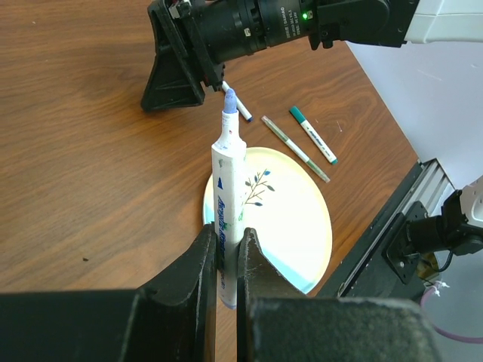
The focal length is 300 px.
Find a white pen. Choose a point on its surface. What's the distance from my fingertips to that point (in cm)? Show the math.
Where the fingertips would meet: pixel (229, 232), depth ≈ 14.8 cm
White pen: pixel (228, 200), depth ≈ 11.3 cm
Ahead = object depth - fingertip depth = 11.3 - 14.8 = -3.5 cm
Right of the fingertips ≈ 0.1 cm
Down from the fingertips ≈ -1.8 cm
Total distance = sqrt(ahead^2 + right^2 + down^2) = sqrt((-3.5)^2 + 0.1^2 + (-1.8)^2) = 3.9 cm
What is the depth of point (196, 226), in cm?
34.5
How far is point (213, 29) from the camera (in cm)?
27.3
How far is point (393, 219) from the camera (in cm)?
56.8
